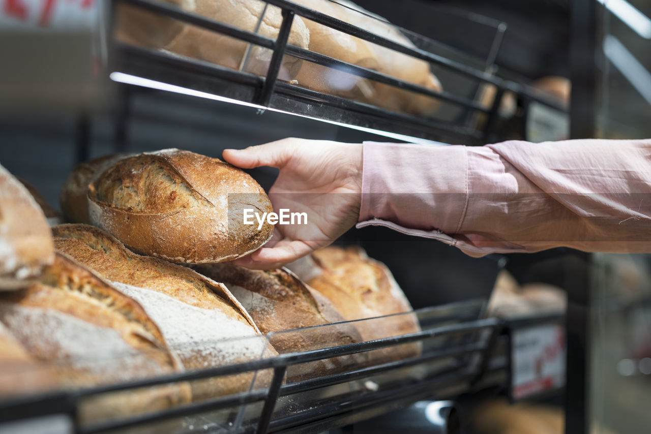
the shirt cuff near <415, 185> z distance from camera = 482 millimeters.
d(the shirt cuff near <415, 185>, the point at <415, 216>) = 29 millimeters.
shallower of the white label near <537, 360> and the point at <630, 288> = The white label near <537, 360>.
